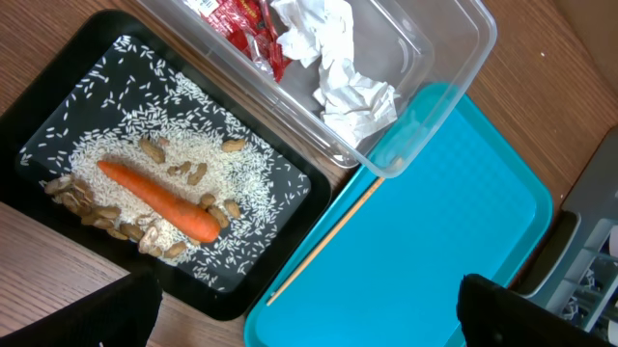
1. The black tray at (110, 24): does the gripper go up or down in its camera picture to point straight at it?
Seen from the hand camera, aiming at the black tray at (110, 24) calls for a shift up.
2. For the next grasp on the carrot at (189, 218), shift left or shift right?
To line up with the carrot, the gripper must shift left.
3. For alignment with the black tray at (110, 24), is a left correction of the hand required?
Yes
4. how far forward along the tool axis is the black tray at (110, 24) relative to the finger tips
(Unit: cm)
Projected onto the approach axis, the distance from the fingertips to the black tray at (110, 24) comes to 24.1 centimeters.
5. What's the approach distance from the fingertips to the carrot, in cm?
Depth-wise, along the approach, the carrot lies in front of the fingers by 18.5 centimeters.
6. How far left or right of the fingertips is the thin wooden stick, in cm?
Relative to the jaws, the side-to-side position of the thin wooden stick is 8.3 centimeters to the right.
